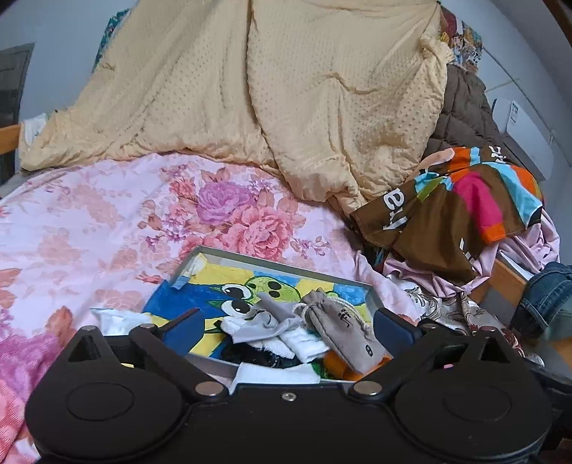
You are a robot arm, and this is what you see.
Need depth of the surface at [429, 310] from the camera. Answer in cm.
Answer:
Around 46.0 cm
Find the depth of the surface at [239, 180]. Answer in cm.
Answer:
Around 63.8 cm
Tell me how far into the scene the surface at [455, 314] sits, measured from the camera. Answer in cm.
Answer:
Around 45.1 cm
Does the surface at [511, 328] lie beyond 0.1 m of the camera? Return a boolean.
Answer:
True
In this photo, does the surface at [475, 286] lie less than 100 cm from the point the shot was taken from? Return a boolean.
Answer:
True
